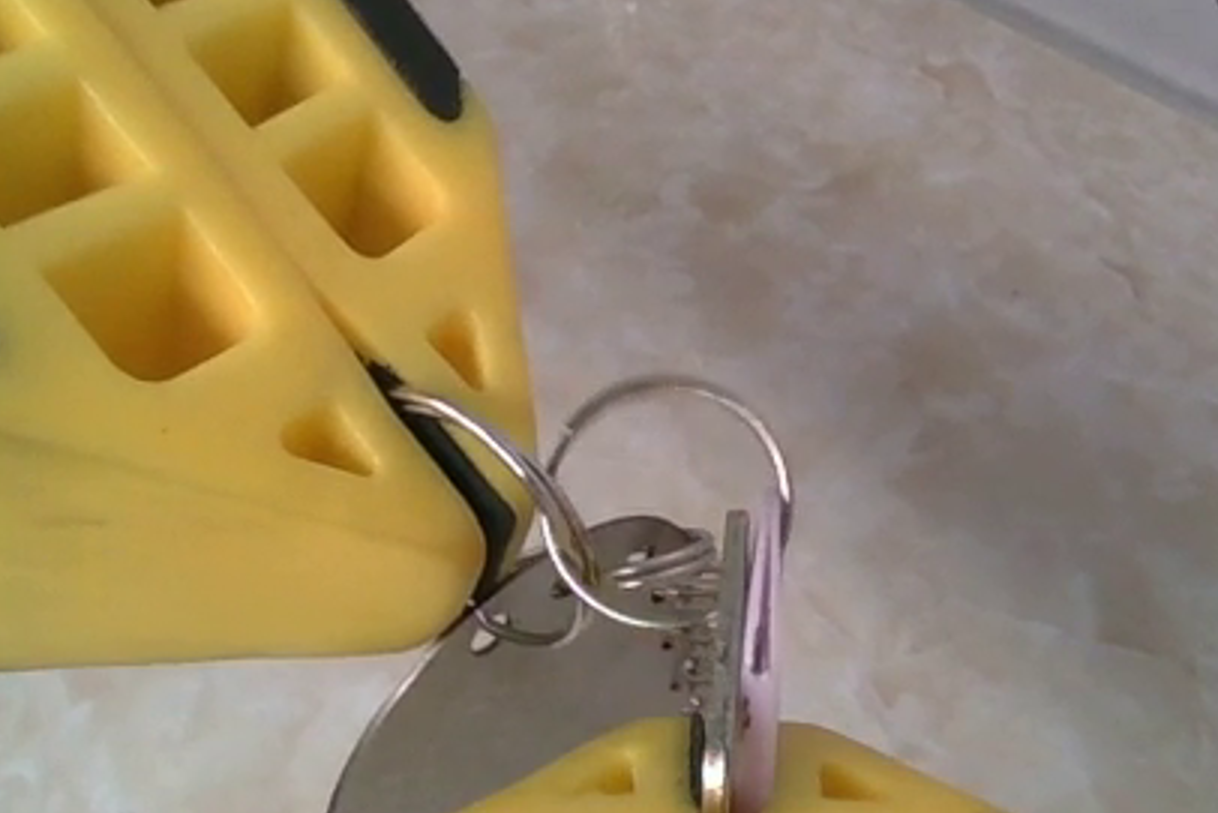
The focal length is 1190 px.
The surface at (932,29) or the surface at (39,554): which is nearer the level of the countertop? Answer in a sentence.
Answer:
Of the surface at (932,29) and the surface at (39,554), the surface at (932,29) is lower.
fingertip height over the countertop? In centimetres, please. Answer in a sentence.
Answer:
The fingertips are 26.1 centimetres off the countertop.
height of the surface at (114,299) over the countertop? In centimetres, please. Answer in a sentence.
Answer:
Relative to the countertop, the height of the surface at (114,299) is 29.8 centimetres.
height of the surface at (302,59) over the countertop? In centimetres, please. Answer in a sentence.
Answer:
Measured up from the countertop, the surface at (302,59) is at 29.9 centimetres.
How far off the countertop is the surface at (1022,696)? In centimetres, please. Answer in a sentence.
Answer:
Measured up from the countertop, the surface at (1022,696) is at 0.0 centimetres.
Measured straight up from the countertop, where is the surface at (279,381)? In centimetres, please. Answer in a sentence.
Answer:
Measured up from the countertop, the surface at (279,381) is at 29.3 centimetres.
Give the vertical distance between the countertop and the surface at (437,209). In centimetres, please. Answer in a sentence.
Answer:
Relative to the countertop, the height of the surface at (437,209) is 29.1 centimetres.
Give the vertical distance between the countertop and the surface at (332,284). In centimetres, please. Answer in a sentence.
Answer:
The surface at (332,284) is 29.4 centimetres above the countertop.
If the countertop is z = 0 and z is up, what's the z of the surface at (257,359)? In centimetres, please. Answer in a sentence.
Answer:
Relative to the countertop, the height of the surface at (257,359) is 29.5 centimetres.
